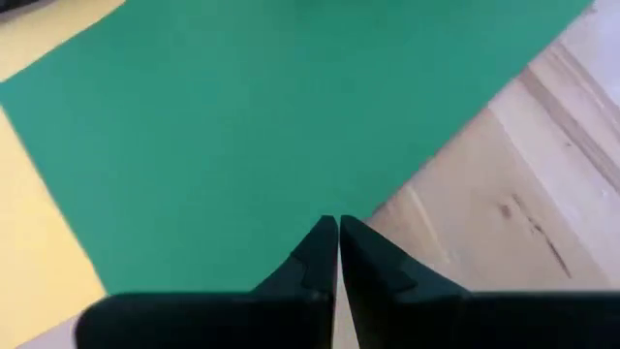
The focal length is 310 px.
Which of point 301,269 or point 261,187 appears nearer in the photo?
point 301,269

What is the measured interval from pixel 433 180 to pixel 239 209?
0.325 ft

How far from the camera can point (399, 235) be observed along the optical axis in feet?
0.487

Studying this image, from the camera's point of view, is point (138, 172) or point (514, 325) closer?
point (514, 325)

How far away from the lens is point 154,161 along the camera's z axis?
17.6 centimetres

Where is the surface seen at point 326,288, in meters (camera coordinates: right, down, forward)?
(0.003, 0.021, 0.058)

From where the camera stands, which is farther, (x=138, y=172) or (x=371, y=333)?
(x=138, y=172)

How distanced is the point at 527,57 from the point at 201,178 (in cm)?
19.0

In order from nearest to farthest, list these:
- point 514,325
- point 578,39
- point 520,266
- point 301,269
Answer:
point 514,325, point 301,269, point 520,266, point 578,39

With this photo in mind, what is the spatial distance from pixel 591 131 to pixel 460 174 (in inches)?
2.76

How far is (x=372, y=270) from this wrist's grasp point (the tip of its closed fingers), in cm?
4.1

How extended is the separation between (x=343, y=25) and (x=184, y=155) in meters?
0.123

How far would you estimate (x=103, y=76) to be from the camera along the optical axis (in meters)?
0.202

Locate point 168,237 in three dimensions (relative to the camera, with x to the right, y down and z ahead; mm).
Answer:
(-74, 31, 160)

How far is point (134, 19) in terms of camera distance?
21.6 cm

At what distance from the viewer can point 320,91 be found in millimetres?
179

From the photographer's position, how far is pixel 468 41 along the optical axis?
0.587ft

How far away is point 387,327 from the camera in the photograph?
2.42 inches

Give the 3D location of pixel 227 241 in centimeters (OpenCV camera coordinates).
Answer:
(-4.3, 3.2, 15.6)

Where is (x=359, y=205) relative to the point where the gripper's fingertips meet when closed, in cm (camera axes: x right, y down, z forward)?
(1.3, -0.5, 4.6)

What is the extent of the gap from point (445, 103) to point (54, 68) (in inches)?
9.89

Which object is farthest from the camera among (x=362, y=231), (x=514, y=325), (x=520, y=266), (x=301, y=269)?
(x=520, y=266)

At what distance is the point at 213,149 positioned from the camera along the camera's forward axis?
0.571ft

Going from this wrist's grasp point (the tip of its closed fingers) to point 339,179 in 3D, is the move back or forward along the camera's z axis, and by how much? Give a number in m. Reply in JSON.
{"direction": "forward", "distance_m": 0.051}

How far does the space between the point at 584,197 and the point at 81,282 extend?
0.248m

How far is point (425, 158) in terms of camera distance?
16.0cm

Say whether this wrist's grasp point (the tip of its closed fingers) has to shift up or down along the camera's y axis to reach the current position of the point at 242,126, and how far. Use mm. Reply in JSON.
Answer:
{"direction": "up", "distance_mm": 48}
